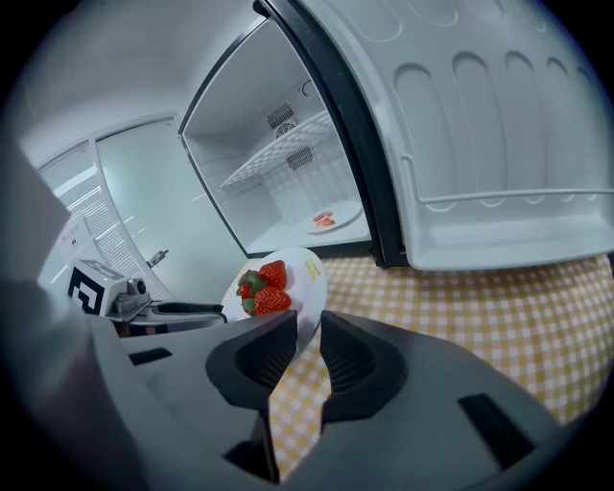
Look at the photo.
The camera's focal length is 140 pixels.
Relative to the camera, is the spot at (268, 275) nearer than the spot at (394, 252)?
Yes
What is the depth value of the spot at (406, 180)? Roughly is fine. Answer in a sentence.
I'd say 9 cm.
Estimate the camera's range to the spot at (373, 205). Roughly is fine. Tell me briefly.
About 16 cm.
depth of the spot at (246, 266)
Roughly is fine. Tell me briefly.
Approximately 54 cm.
Does the camera see the spot at (441, 267) at a greater distance than the spot at (269, 149)?
No
How far is it from the spot at (441, 267) over to the spot at (269, 149)? Roughly is fine. Tell me briefly.
Straight line: 34 cm.
